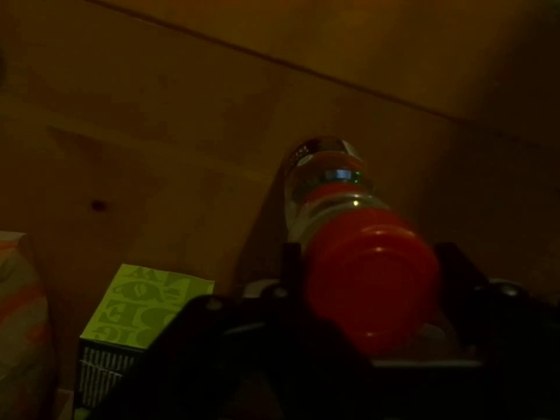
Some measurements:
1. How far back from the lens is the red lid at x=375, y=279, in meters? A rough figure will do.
~0.15 meters.
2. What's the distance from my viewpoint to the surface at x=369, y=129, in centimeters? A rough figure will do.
~28 centimeters.
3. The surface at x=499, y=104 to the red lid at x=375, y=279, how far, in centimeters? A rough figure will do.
~19 centimeters.
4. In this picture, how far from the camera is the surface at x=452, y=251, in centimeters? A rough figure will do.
~15 centimeters.
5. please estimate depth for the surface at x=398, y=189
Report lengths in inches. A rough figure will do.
~12 inches.
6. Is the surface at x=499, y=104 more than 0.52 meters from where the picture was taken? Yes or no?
No.
